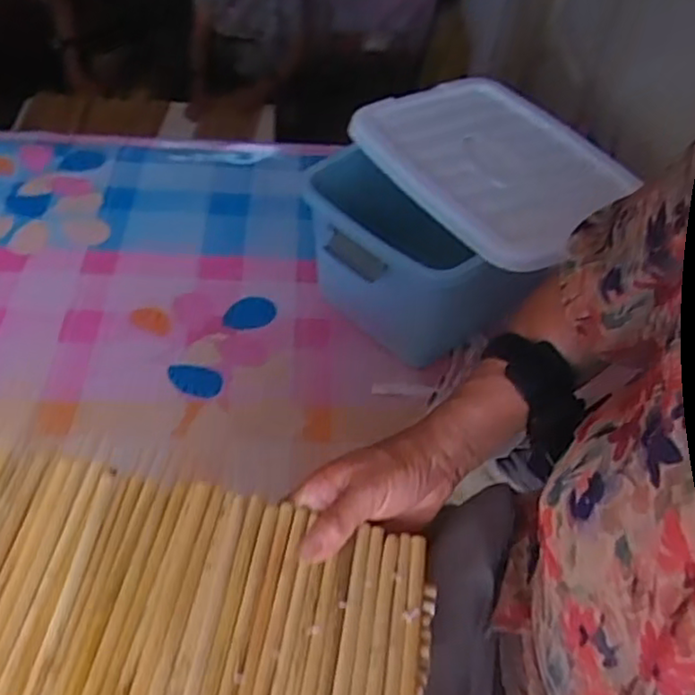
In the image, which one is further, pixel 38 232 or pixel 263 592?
pixel 38 232

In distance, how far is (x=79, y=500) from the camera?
0.43 meters

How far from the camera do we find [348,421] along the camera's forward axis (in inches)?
37.06

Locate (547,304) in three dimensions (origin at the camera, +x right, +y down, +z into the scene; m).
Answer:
(0.128, -0.027, 0.434)

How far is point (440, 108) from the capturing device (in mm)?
993

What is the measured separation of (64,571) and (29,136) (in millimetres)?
1051

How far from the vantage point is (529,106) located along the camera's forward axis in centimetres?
100.0

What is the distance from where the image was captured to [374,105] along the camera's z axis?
0.96 m

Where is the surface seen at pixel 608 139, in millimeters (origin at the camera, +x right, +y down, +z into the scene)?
(443, -353, 1156)

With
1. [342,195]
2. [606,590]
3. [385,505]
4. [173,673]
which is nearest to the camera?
[606,590]

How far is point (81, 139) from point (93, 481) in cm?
98.0

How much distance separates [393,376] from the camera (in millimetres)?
989

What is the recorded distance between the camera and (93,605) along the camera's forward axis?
392 millimetres

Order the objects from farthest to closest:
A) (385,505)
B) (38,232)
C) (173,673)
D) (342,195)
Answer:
(38,232) > (342,195) > (385,505) > (173,673)

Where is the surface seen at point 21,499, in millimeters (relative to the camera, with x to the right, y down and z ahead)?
(-206, 96, 431)

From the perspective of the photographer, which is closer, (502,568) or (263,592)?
(263,592)

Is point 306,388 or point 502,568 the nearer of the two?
point 502,568

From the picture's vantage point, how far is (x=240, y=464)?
0.89 meters

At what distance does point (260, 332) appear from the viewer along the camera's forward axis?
3.416 ft

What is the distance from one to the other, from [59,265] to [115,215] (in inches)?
5.37

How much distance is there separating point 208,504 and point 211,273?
2.410 feet

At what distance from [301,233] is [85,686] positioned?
0.92 meters

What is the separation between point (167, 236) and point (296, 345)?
1.068 feet
